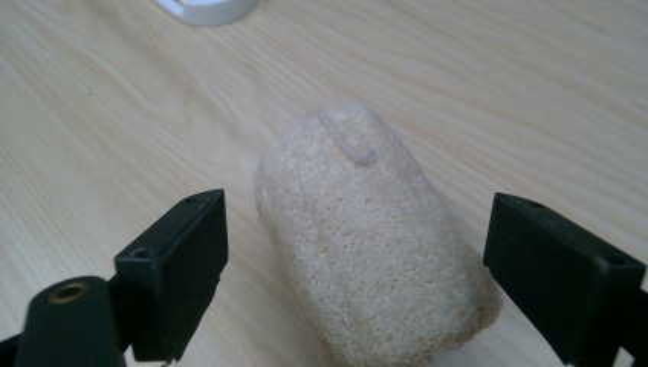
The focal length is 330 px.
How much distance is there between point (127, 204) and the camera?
16.4cm

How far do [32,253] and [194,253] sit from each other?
0.129m

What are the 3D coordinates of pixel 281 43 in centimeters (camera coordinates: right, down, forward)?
(-2.8, -9.4, 22.3)

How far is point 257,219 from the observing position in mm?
161

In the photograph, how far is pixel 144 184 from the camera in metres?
0.169

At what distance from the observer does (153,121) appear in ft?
0.619

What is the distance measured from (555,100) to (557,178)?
59 mm

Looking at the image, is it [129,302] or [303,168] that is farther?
[303,168]

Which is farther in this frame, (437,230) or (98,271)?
(98,271)

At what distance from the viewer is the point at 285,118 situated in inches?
7.55

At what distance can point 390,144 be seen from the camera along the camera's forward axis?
113mm

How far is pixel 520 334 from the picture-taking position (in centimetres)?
13.9

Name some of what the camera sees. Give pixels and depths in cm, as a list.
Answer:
- loofah sponge (375,245): 9.6 cm

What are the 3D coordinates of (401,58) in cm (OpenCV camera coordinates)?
(5.1, -8.2, 21.9)

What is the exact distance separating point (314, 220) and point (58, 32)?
24.1 cm

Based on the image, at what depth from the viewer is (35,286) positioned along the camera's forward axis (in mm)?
144

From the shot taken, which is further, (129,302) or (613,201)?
(613,201)

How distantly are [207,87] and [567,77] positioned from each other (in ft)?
0.760
